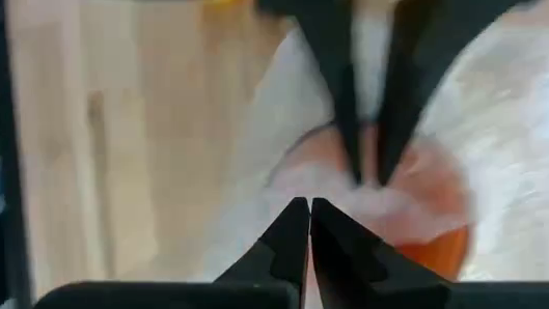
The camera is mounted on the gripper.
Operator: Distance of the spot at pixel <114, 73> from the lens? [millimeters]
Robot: 262
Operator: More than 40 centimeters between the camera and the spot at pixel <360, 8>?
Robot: no
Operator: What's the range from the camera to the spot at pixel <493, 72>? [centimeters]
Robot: 22.6
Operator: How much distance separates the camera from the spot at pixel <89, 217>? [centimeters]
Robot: 26.5
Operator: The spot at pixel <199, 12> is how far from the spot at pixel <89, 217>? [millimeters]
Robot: 178
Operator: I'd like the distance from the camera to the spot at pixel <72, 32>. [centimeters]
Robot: 26.6
